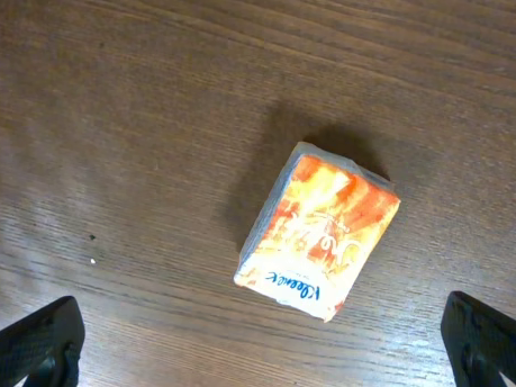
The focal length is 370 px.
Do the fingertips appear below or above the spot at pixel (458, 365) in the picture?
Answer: In the picture, the fingertips are above the spot at pixel (458, 365).
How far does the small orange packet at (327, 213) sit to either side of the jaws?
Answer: 2.9 cm to the right, roughly.
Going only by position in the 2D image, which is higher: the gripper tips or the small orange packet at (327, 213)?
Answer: The small orange packet at (327, 213) is higher in the 2D image.
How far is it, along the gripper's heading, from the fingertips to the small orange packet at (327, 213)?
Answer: Something like 7.3 cm.
